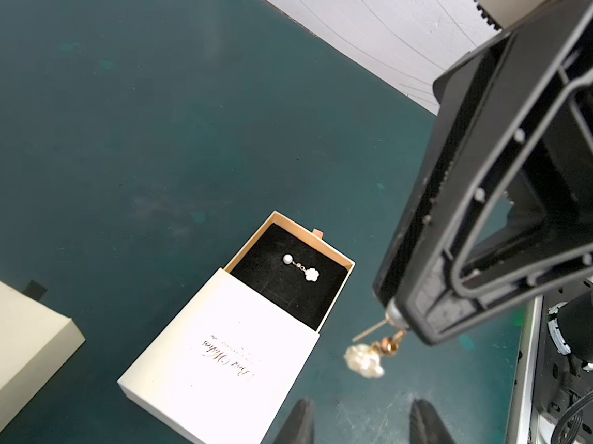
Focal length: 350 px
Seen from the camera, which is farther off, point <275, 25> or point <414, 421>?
Point <275, 25>.
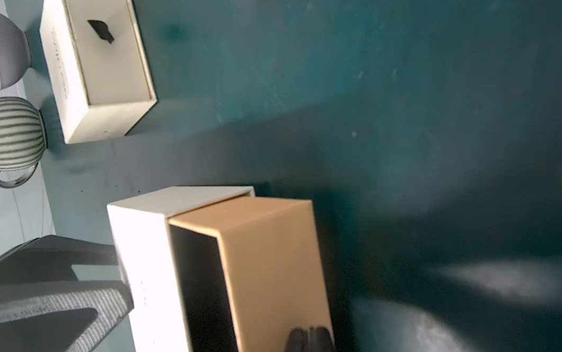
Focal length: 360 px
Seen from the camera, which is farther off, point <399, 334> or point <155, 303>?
Point <155, 303>.
